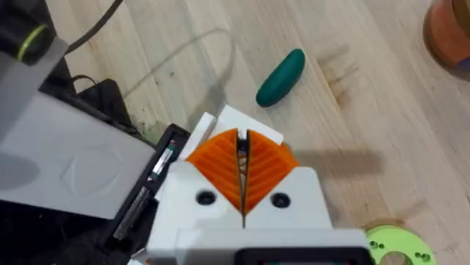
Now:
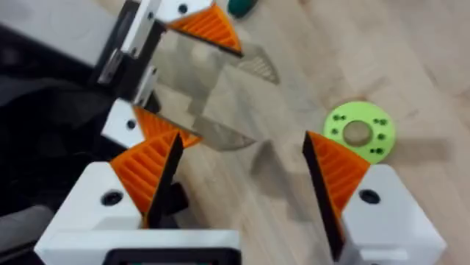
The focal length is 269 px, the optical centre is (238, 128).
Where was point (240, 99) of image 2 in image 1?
hidden
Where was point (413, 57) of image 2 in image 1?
[454, 185]
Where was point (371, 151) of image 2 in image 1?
out of view
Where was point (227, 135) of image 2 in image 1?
hidden
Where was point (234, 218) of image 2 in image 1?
out of view
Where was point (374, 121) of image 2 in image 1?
[415, 254]
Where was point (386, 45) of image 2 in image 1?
[427, 167]
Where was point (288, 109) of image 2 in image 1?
hidden
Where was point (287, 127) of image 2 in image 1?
hidden
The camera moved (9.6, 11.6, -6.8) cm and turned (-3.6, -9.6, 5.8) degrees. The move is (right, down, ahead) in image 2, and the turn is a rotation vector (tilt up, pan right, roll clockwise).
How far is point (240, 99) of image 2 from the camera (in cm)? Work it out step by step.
In image 1: hidden, so can't triangulate
Depth by eye ≈ 43.6 cm
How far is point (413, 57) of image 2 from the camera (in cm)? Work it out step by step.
In image 1: (454, 185)
Lens distortion: small
Corrected for the turn = (454, 185) rotated by (3.6, 9.6, -5.8) degrees = (543, 148)
Parallax in x = 543 - 413 = 130 px
Pixels from centre = 543 - 238 = 305 px
Depth = (focal length × move right - pixels from centre × move ahead) / parallax = (269 × 9.6 - 305 × (-6.8)) / 130 = (2582.4 - (-2074)) / 130 = 4656.4 / 130 = 35.8 cm
